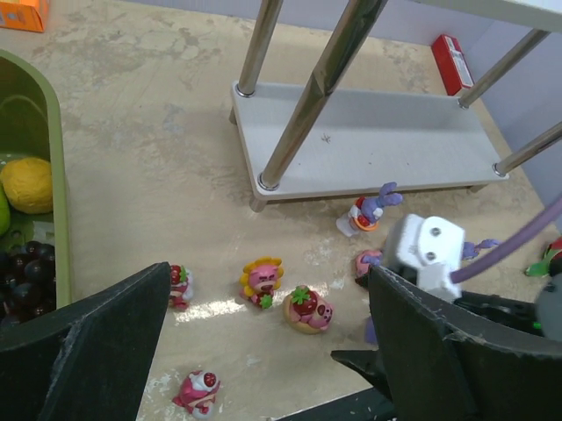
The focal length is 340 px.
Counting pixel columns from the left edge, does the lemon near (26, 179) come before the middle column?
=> Yes
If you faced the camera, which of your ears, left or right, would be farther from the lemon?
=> Left
